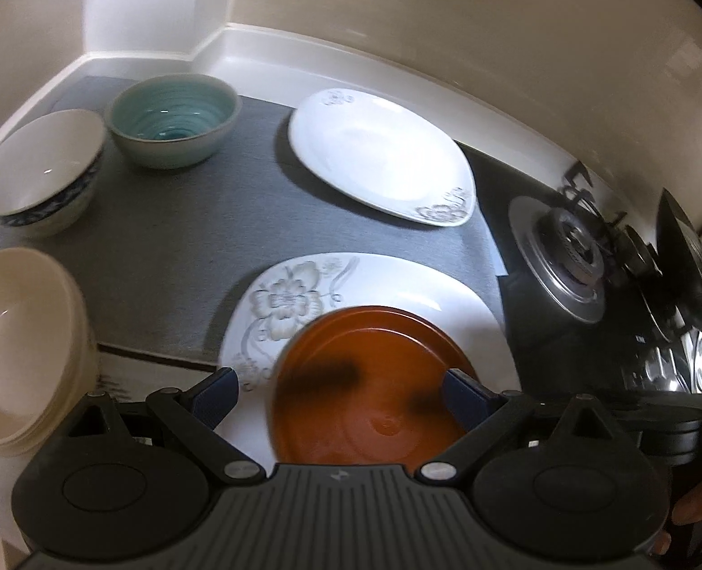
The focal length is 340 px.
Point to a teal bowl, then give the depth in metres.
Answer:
[176, 120], 0.267 metres

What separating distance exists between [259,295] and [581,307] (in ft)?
1.203

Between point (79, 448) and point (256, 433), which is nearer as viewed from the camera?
point (79, 448)

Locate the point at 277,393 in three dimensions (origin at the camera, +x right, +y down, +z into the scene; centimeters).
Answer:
(-4.0, 5.9, 17.4)

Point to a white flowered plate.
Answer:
[306, 296]

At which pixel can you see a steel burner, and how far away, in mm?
(563, 256), 343 mm

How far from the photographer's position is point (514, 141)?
50.0 centimetres

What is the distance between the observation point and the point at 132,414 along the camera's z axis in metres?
0.077

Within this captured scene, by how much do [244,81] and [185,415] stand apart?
16.02 inches

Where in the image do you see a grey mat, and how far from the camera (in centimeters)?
[194, 233], 22.4 centimeters

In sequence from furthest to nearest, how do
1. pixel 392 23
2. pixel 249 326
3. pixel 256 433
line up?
pixel 392 23, pixel 249 326, pixel 256 433

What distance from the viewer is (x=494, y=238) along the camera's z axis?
341 mm

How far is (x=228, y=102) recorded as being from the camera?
0.258m

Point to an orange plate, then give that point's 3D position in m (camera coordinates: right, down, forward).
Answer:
(374, 377), at (0.014, 0.054, 0.191)

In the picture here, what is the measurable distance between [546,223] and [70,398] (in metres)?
0.490

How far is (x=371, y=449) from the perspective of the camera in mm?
167

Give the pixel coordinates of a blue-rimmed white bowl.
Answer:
(40,170)

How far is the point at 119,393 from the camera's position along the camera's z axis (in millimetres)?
158

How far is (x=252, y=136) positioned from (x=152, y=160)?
0.352 feet

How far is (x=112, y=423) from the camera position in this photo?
0.065 meters

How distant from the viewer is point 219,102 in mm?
263

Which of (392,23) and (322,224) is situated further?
(392,23)

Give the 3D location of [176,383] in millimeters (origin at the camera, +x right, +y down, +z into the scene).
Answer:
(-103, 58, 174)
